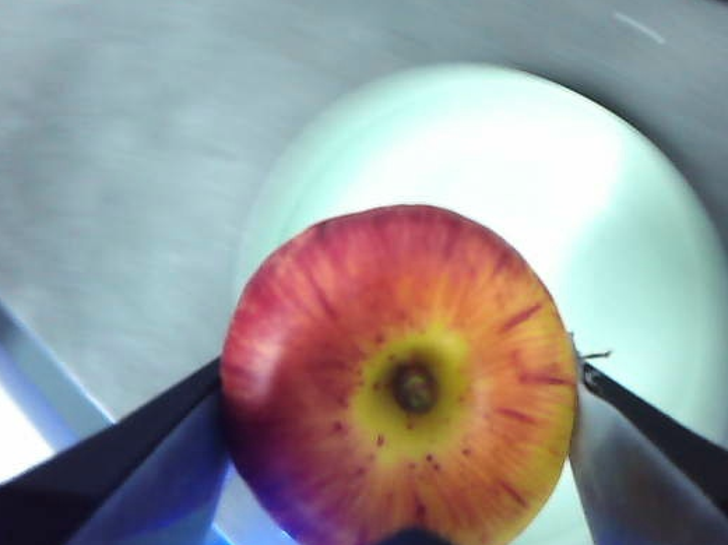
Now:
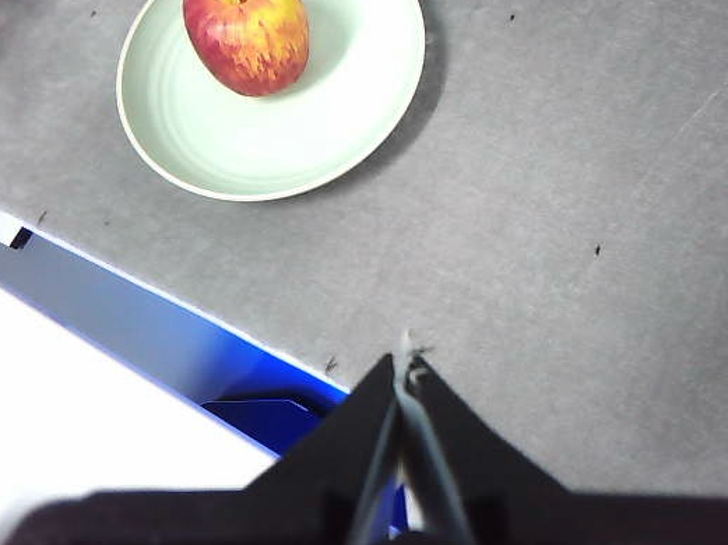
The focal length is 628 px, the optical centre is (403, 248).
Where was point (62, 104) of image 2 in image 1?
[183, 290]
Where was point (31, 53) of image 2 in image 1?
[150, 207]
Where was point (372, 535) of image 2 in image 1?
on the gripper
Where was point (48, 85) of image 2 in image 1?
[168, 259]
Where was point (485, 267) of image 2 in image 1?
out of view
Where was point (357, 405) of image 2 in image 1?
on the gripper
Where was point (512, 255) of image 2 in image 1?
out of view
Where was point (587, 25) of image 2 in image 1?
out of view
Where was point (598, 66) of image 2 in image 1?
out of view
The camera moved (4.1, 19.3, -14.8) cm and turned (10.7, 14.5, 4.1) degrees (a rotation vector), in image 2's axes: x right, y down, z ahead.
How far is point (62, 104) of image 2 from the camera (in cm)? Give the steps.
In image 1: (183, 290)
Lens distortion: small
With the camera's turn undone = (183, 290) rotated by (-10.7, -14.5, -4.1) degrees = (-21, 451)
Shift in y = 451 − 104 = 347 px
Pixels from centre = 451 − 248 = 203 px
Depth = (focal length × move down − pixels from centre × move ahead) ÷ shift = (628 × 19.3 − 203 × (-14.8)) ÷ 347 = (12120.4 − (-3004.4)) ÷ 347 = 15124.8 ÷ 347 = 43.6 cm
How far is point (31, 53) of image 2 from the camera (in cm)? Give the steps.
In image 1: (150, 207)
Lens distortion: small
With the camera's turn undone = (150, 207) rotated by (-10.7, -14.5, -4.1) degrees = (-63, 356)
Shift in y = 356 − 53 = 303 px
Pixels from centre = 356 − 248 = 108 px
Depth = (focal length × move down − pixels from centre × move ahead) ÷ shift = (628 × 19.3 − 108 × (-14.8)) ÷ 303 = (12120.4 − (-1598.4)) ÷ 303 = 13718.8 ÷ 303 = 45.3 cm
